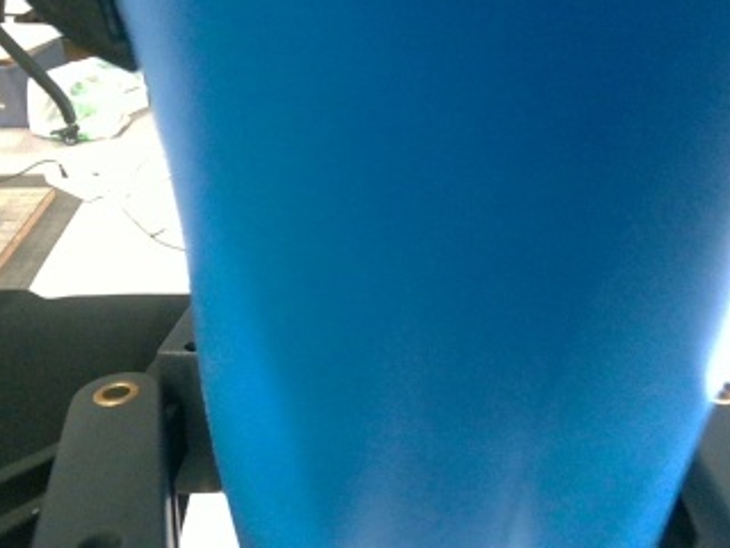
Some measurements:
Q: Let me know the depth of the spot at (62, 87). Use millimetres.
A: 3144 millimetres.
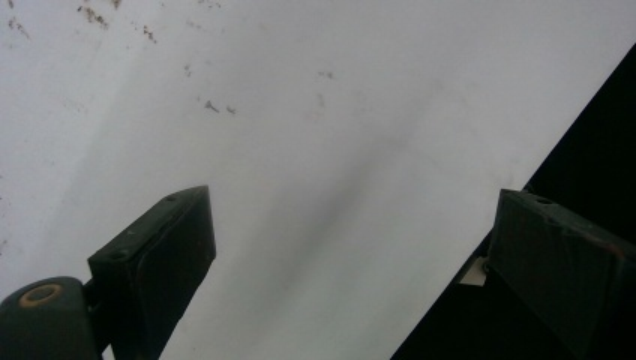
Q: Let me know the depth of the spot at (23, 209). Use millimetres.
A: 177 millimetres.
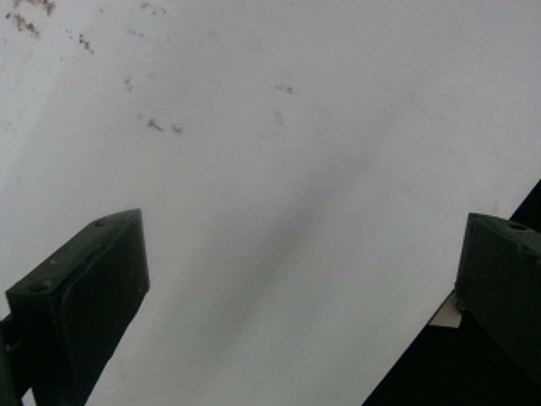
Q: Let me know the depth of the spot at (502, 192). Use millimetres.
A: 212 millimetres.
